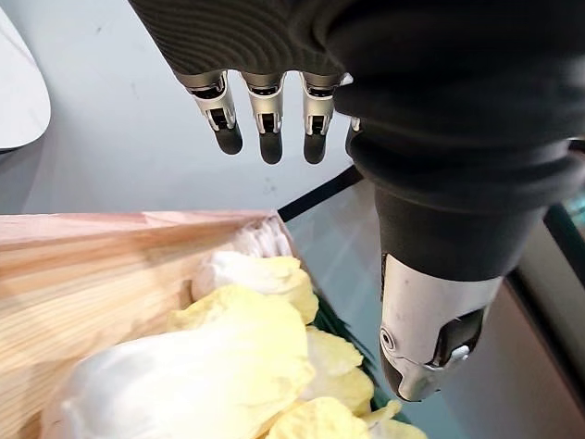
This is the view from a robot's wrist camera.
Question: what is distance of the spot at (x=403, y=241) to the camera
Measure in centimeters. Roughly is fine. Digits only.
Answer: 7

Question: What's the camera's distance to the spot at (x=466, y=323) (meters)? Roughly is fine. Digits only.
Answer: 0.08

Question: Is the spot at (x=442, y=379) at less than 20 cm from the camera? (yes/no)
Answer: Yes.

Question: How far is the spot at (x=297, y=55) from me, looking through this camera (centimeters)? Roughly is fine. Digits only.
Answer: 8

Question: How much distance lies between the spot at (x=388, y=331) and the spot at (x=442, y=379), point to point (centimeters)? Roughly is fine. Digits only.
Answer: 2

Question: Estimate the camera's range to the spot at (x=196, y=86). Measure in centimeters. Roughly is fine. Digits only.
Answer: 12

